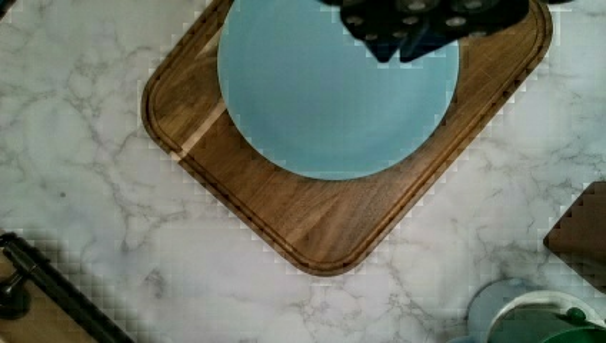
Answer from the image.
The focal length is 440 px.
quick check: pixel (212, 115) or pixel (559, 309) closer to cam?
Pixel (559, 309).
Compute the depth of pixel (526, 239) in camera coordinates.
48.2 centimeters.
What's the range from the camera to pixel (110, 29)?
52.5 centimeters.
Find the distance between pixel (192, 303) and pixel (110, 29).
33.6 centimeters.
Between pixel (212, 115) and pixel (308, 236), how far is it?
17.5 centimeters.
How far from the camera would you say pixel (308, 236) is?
48.8 centimeters.
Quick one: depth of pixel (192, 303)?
50.5 centimeters.
